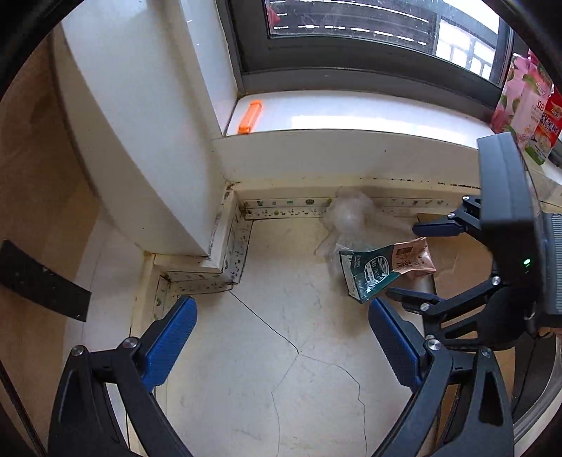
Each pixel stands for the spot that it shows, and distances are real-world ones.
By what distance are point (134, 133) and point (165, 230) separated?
0.097m

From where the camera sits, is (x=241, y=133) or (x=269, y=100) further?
(x=269, y=100)

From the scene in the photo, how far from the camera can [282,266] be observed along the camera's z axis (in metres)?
0.251

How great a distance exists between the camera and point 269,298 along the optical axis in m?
0.233

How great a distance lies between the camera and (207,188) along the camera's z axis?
0.703 ft

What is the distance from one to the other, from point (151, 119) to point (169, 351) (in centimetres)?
14.1

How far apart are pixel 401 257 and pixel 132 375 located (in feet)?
0.790

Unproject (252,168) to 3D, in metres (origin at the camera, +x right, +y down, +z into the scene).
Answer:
(-0.032, -0.081, 0.247)

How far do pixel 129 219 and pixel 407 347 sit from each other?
21.8 centimetres

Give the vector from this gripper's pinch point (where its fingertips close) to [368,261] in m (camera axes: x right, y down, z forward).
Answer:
(0.086, -0.012, 0.067)

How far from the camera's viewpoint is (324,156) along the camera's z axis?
0.227 meters

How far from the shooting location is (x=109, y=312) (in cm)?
15.8

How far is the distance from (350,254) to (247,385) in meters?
0.171

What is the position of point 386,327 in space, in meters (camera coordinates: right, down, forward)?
(0.051, 0.043, 0.088)

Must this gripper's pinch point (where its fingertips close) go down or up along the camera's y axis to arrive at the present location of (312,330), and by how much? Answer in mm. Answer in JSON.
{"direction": "down", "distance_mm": 63}

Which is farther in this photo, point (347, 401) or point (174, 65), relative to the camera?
point (347, 401)

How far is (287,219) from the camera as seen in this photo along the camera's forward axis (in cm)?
28.2

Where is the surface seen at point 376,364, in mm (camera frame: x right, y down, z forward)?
(102, 133, 183)

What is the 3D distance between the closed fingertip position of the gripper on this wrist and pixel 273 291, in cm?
11.0

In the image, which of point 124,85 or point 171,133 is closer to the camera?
point 124,85

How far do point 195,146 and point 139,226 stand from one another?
9.2 cm

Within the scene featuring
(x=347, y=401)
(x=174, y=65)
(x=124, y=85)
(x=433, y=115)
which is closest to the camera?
(x=124, y=85)

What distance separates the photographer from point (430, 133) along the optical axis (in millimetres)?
191

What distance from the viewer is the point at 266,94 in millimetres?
249

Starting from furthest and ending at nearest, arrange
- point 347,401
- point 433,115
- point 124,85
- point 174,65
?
1. point 433,115
2. point 347,401
3. point 174,65
4. point 124,85

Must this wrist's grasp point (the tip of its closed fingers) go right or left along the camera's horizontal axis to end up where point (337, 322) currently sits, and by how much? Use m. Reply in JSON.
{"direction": "right", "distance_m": 0.061}

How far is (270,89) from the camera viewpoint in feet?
0.814
